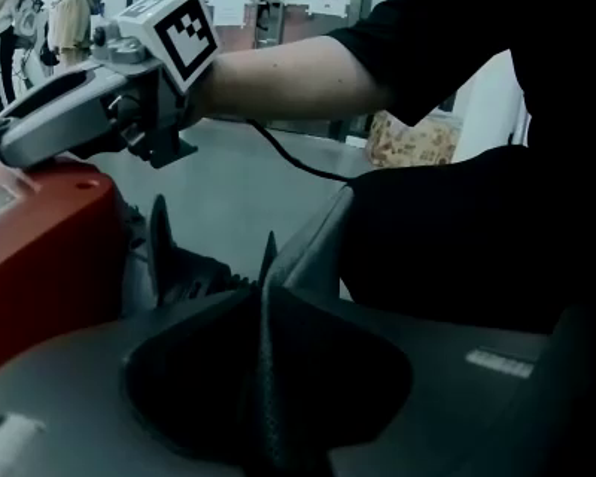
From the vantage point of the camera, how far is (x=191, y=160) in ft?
3.695

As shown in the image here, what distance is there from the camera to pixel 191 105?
194 mm

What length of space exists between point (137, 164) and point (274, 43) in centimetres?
159.1

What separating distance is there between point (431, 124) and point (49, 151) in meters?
1.857

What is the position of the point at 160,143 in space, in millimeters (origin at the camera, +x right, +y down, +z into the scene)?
(-135, -88, 180)

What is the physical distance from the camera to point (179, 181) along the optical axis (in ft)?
3.055

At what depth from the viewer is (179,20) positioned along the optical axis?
103 millimetres

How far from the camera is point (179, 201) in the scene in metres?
0.804

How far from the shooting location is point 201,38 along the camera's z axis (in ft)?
0.427

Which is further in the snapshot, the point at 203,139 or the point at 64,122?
the point at 203,139

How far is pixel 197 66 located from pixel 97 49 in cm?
9.6

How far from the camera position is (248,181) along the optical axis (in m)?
1.059

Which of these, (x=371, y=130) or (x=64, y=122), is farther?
(x=371, y=130)

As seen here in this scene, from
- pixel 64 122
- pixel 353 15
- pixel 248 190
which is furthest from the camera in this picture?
pixel 353 15

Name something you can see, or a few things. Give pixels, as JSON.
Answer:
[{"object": "thin dark sheet", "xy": [358, 367]}]

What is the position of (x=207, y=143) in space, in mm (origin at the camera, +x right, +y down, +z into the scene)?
(-624, -646, 1382)

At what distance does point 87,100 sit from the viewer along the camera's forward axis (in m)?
0.089

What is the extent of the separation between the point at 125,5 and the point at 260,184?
9.015ft
